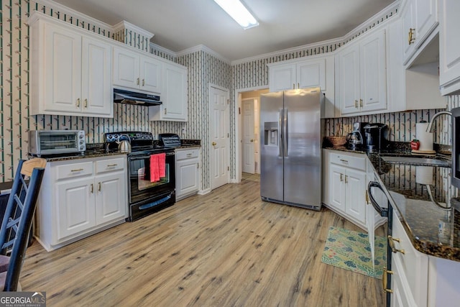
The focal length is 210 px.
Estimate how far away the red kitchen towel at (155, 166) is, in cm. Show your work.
Edge pixels: (154, 154), (155, 182)
Actual span ≈ 38.9 cm
Span in the image = √((155 - 154)² + (182 - 154)²) = 28 px
Depth = focal length × actual span / span in the image = 210 × 38.9 / 28 = 291.8 cm
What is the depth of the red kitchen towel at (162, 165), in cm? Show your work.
Edge pixels: (161, 153), (161, 178)
Actual span ≈ 35.9 cm
Span in the image = 178 - 153 = 25 px
Depth = focal length × actual span / span in the image = 210 × 35.9 / 25 = 301.6 cm
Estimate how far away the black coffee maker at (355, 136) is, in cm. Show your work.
Edge pixels: (357, 122), (357, 150)
Actual span ≈ 38.9 cm
Span in the image = 150 - 122 = 28 px
Depth = focal length × actual span / span in the image = 210 × 38.9 / 28 = 291.8 cm
